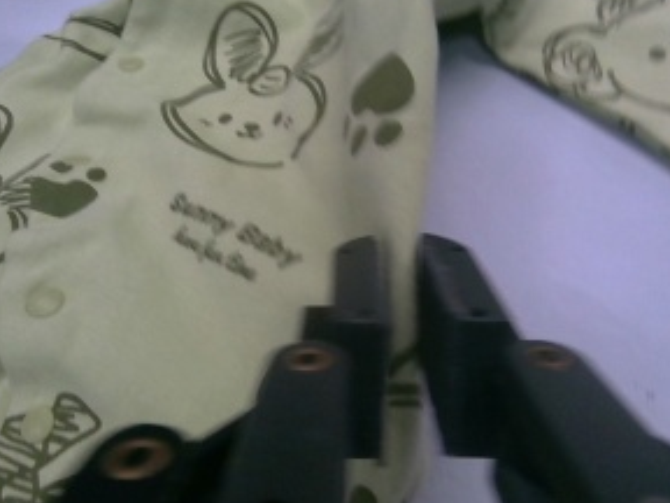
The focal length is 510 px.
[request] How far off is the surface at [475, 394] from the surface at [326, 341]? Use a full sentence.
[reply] The vector from the surface at [326, 341] to the surface at [475, 394] has a length of 2.4 centimeters.
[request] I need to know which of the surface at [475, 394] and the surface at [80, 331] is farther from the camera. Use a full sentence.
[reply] For the surface at [475, 394] versus the surface at [80, 331], the deeper object is the surface at [80, 331].
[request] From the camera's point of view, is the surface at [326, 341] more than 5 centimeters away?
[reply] Yes
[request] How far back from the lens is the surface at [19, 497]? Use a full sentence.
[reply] The surface at [19, 497] is at a depth of 10.9 centimeters.
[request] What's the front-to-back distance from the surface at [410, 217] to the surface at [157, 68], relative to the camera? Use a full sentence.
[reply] The range offset of the surface at [157, 68] beyond the surface at [410, 217] is 10.5 centimeters.
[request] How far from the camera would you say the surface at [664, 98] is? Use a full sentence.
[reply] The z-distance from the camera to the surface at [664, 98] is 17.1 centimeters.
